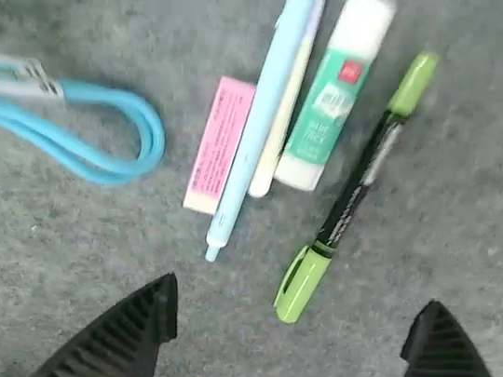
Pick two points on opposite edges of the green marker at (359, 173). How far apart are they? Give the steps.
Physical size ≈ 14.1 cm
Opposite edges: (279, 318), (426, 53)
Size in pixels = √((426 − 279)² + (318 − 53)²) = 303 px
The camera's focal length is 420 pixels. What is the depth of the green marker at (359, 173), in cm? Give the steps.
Distance = focal length × physical size / size in pixels = 420 × 14.1 / 303 = 19.5 cm
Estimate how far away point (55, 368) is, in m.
0.089
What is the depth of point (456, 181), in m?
0.208
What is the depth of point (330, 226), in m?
0.204
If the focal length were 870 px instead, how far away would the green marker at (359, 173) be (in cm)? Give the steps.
Distance = focal length × physical size / size in pixels = 870 × 14.1 / 303 = 40.5 cm
